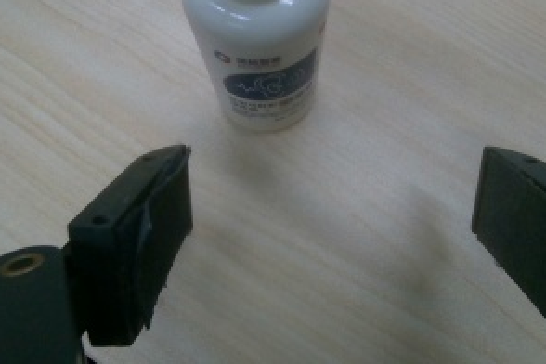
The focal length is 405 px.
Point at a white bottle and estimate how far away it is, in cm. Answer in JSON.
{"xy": [258, 30], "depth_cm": 7.5}
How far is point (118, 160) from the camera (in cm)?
12.1
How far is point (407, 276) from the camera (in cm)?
11.3
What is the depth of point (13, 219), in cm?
11.5
